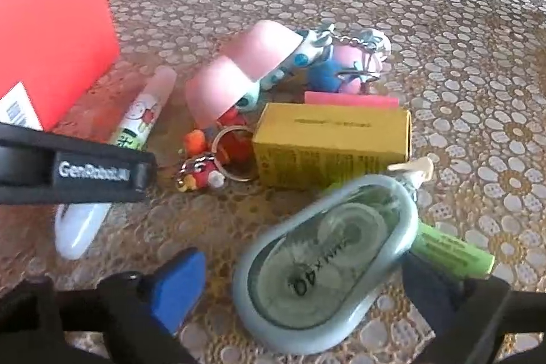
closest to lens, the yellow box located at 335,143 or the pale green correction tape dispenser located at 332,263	pale green correction tape dispenser
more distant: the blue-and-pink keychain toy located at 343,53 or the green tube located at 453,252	blue-and-pink keychain toy
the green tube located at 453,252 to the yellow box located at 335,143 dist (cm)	6.8
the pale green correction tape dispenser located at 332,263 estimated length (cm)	6.6
